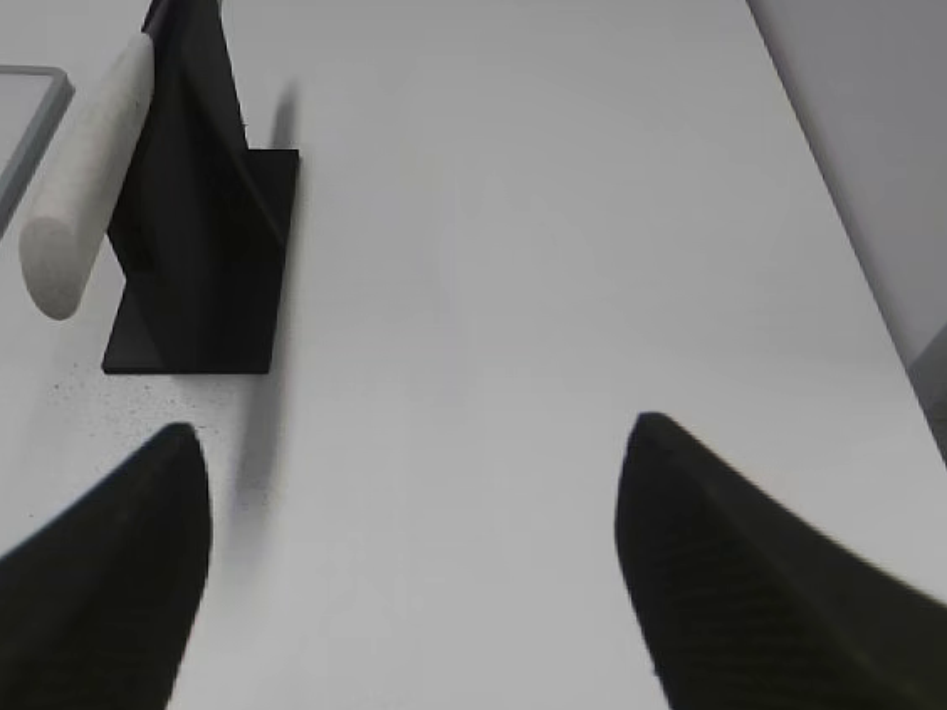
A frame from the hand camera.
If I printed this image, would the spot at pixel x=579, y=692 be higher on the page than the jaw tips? No.
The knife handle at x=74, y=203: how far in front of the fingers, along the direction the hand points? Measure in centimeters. Roughly 14.5 cm.
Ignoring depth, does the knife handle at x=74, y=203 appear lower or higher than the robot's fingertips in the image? Higher.
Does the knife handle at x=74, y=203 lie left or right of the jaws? Left.
